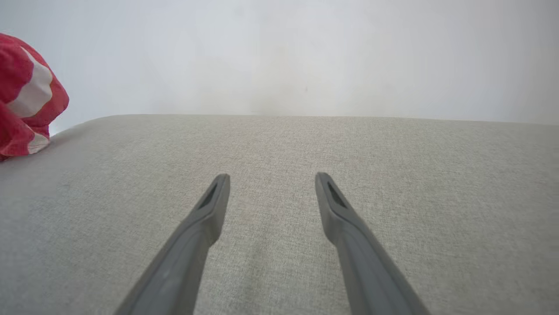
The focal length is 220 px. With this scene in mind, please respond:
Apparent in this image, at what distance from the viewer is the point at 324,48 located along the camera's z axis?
45.8cm

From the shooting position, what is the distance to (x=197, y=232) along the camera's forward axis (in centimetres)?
7.6

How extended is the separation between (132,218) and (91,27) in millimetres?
693

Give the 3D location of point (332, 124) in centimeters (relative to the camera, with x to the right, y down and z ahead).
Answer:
(7.8, -7.5, 32.3)

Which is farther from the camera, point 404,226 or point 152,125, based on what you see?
point 152,125

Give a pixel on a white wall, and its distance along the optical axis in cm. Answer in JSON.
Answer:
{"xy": [305, 53], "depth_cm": 47.2}

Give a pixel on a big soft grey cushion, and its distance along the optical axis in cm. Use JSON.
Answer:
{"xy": [392, 174], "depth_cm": 20.5}

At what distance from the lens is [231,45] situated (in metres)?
0.502

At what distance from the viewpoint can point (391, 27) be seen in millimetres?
407

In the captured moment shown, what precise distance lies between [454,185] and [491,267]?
78 mm

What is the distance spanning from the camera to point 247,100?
1.876ft

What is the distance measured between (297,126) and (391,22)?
0.983ft

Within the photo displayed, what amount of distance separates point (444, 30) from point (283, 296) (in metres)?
0.527

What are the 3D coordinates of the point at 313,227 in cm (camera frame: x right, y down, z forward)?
(2.6, 4.1, 16.7)

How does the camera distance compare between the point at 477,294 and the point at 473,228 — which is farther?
the point at 473,228

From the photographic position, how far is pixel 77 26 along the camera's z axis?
1.859 ft

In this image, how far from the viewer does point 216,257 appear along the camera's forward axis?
156 mm

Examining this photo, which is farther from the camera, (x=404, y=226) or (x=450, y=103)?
(x=450, y=103)

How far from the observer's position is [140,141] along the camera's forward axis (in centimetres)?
32.1
